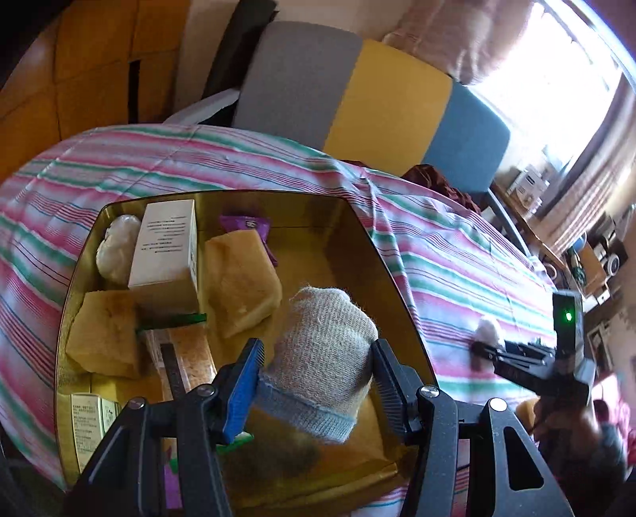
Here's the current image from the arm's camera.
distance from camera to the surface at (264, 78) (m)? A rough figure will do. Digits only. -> 0.66
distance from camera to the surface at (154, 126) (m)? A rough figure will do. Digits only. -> 0.36
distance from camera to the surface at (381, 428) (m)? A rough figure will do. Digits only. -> 0.18
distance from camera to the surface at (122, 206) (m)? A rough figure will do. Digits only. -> 0.18
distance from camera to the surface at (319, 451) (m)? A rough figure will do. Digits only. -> 0.16
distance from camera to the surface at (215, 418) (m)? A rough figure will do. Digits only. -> 0.07
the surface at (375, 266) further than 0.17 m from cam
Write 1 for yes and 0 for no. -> 1
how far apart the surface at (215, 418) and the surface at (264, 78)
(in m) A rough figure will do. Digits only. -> 0.99
